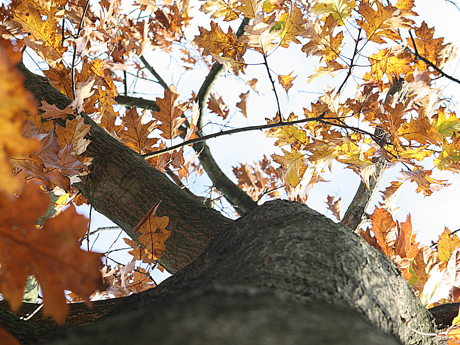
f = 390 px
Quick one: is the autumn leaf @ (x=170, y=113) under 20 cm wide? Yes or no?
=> yes
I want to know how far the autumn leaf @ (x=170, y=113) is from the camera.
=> 116 cm
